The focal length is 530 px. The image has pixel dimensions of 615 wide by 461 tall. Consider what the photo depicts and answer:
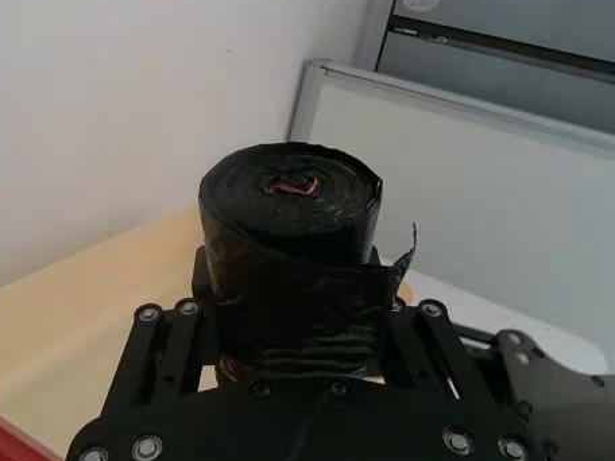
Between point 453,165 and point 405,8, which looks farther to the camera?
point 405,8

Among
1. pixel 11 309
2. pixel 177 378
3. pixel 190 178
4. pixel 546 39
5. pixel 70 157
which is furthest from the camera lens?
pixel 546 39

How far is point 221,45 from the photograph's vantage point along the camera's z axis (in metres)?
0.577

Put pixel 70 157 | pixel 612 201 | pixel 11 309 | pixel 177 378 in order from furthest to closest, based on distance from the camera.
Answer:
pixel 612 201 → pixel 70 157 → pixel 11 309 → pixel 177 378

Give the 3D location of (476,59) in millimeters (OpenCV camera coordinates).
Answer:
(298, -302, 956)

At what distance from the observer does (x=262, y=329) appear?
14.7cm

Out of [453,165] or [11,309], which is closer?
[11,309]

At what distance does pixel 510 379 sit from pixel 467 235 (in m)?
0.632

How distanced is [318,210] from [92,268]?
37.6 cm

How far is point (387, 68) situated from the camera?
1.000m

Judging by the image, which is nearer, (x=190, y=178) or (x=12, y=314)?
(x=12, y=314)

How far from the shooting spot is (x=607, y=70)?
911 mm

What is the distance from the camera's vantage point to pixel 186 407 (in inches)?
4.46

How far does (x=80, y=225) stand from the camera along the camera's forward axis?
0.487 meters

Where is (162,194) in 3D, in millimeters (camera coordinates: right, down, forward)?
(-165, -41, 593)

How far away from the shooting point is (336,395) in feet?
0.382

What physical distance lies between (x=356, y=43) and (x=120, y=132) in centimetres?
60.7

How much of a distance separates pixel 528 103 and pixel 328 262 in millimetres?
927

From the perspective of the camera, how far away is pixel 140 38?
460mm

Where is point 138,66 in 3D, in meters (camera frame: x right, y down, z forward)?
(-0.154, -0.150, 0.471)

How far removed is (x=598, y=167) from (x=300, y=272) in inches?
28.79

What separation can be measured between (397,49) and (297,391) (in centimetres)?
95.8

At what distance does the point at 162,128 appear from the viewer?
0.543 m
